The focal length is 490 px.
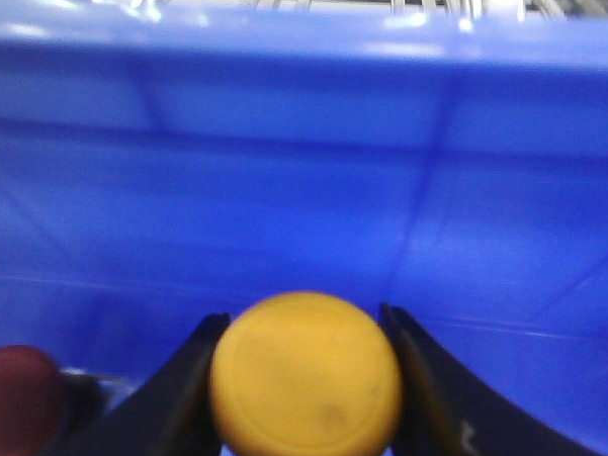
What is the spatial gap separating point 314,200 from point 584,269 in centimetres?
8.8

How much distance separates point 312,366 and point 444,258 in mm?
86

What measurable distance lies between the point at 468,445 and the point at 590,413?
0.579 feet

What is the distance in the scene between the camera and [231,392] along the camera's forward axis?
0.086 metres

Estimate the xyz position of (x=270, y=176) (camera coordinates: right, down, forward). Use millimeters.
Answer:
(-9, -14, 133)

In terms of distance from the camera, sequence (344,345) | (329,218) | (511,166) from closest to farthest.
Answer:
1. (344,345)
2. (511,166)
3. (329,218)

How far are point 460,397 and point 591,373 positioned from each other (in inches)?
6.70

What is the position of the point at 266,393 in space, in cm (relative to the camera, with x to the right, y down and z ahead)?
(-0.6, 2.9, 8.7)

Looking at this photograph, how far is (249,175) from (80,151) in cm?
4.6

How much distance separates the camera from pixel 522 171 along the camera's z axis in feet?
0.390

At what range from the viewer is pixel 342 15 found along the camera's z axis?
0.339 feet

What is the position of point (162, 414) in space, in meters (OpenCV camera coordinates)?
(-0.021, 0.028, 0.076)

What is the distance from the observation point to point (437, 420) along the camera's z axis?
7.7 cm

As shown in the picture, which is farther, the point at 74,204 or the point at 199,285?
the point at 199,285

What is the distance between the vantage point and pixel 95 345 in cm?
22.6

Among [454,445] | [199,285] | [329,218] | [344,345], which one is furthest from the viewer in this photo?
[199,285]

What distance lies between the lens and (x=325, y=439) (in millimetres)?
84

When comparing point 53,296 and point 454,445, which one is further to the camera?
point 53,296

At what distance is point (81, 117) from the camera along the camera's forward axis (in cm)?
12.2

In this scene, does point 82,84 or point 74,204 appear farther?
point 74,204

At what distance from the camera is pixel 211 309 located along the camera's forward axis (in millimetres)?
230

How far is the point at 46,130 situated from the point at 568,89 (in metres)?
0.122

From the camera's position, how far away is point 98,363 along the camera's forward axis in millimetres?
223
